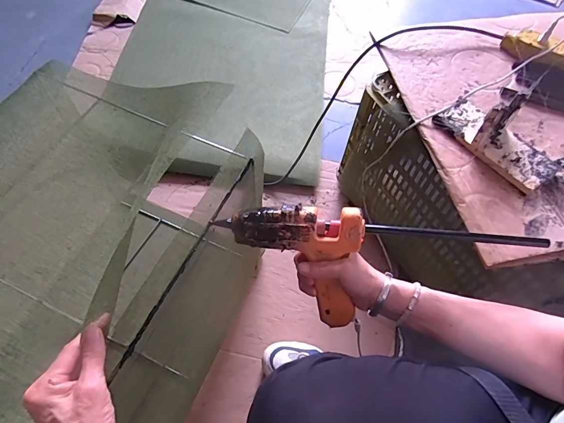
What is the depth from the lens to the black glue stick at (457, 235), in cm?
42.9
